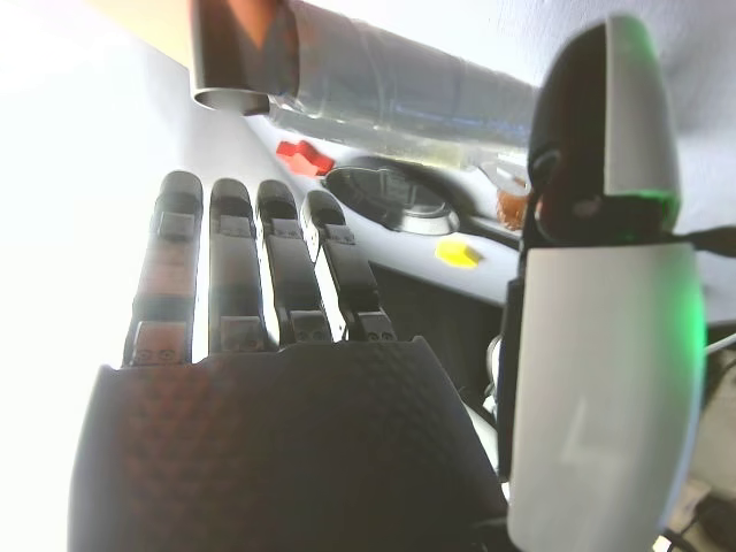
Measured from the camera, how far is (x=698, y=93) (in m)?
0.174

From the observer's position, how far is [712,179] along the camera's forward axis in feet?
0.739

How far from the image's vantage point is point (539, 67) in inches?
7.81

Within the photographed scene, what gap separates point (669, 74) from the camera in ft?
0.561
